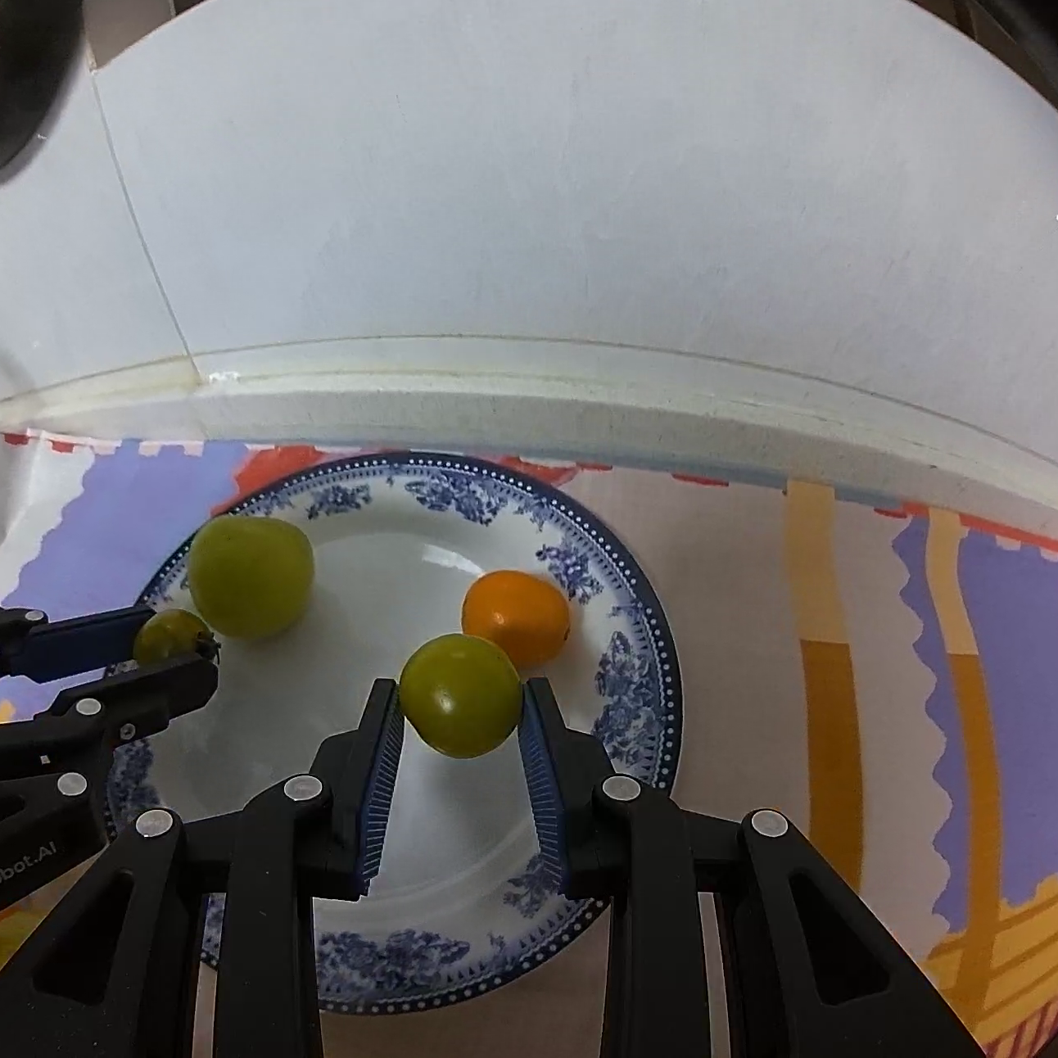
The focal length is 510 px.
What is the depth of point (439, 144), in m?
0.136
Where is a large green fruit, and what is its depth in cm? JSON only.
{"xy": [250, 573], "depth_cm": 16.1}
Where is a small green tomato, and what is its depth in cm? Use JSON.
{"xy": [171, 637], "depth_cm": 13.6}
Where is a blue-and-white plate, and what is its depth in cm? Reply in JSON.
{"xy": [641, 648], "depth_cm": 15.7}
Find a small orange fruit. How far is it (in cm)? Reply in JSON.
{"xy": [517, 615], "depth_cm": 15.5}
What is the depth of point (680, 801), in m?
0.134
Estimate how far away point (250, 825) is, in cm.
6.4
